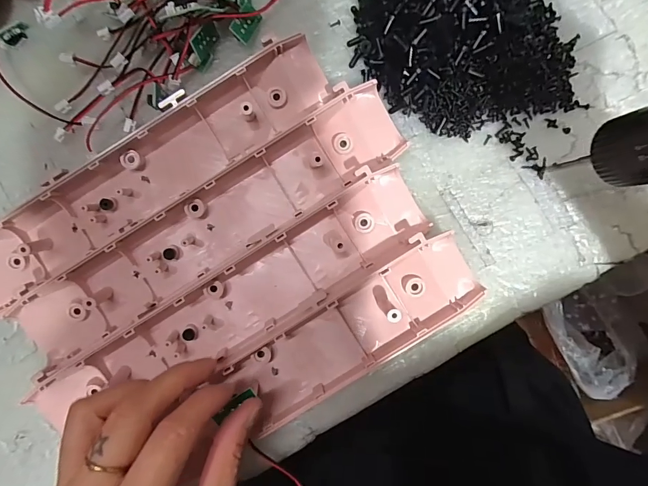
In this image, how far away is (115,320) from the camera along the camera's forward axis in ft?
0.814

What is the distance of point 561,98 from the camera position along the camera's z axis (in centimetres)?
25.3

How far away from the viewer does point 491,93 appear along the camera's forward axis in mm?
247

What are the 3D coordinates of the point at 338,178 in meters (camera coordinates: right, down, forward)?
(0.009, -0.043, 0.254)

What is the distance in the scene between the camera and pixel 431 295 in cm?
24.3

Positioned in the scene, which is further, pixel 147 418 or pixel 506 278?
pixel 506 278

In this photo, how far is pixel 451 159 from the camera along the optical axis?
255 millimetres

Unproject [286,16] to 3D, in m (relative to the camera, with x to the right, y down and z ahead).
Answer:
(-0.026, -0.158, 0.265)

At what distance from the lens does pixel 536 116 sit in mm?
254

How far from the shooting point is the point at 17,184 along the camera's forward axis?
0.873ft

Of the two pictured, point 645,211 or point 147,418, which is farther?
point 645,211

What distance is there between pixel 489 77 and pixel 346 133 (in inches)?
3.72

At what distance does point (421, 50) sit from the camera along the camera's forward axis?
24.4cm

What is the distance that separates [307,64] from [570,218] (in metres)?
0.196

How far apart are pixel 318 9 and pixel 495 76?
0.128m

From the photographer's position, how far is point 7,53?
0.269 meters

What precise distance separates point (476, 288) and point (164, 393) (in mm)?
187

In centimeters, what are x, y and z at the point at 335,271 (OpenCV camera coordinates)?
(0.7, 1.9, 25.1)

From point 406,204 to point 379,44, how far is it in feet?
0.344

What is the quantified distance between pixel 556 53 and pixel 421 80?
90mm

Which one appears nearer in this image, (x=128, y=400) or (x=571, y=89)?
(x=128, y=400)
